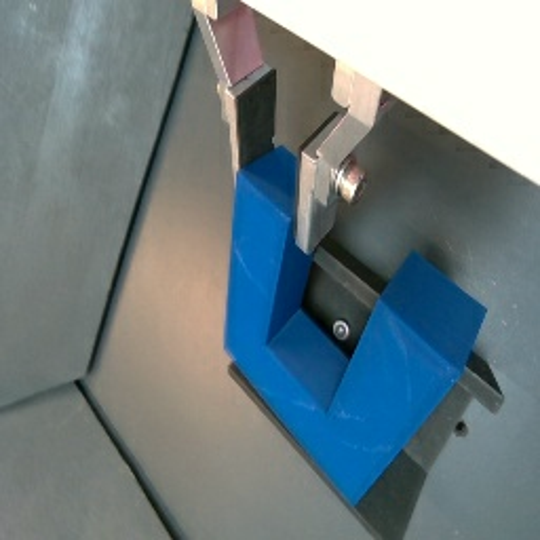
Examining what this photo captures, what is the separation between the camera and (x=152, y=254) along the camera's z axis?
291 mm

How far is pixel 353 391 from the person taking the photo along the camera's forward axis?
138mm

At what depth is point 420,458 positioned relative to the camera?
0.187 metres

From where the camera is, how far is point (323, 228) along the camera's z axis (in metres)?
0.134

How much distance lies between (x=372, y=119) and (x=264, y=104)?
0.051m

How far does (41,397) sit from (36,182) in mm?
169

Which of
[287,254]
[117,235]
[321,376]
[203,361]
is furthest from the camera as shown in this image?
[117,235]

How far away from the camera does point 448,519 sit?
188 mm

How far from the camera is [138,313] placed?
0.991ft

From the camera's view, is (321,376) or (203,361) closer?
(321,376)

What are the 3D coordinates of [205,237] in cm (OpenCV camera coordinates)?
(-4.7, -1.9, 26.4)

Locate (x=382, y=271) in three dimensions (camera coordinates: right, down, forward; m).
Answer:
(0.073, 0.001, 0.202)

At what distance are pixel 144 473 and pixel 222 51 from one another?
28.9cm

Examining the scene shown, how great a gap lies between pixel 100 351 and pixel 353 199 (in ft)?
0.990

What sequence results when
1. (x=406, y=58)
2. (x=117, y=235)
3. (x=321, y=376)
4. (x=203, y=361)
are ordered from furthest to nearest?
(x=117, y=235), (x=203, y=361), (x=321, y=376), (x=406, y=58)

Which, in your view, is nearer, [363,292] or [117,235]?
[363,292]

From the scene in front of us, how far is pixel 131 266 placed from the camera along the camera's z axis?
30.4cm

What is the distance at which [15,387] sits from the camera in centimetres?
31.6

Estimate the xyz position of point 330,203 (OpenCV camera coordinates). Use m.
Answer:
(0.024, -0.018, 0.118)

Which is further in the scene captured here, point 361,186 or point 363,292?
point 363,292

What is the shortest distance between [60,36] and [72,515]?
295mm

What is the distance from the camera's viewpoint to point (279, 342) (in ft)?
0.570

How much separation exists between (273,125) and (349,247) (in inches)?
3.61
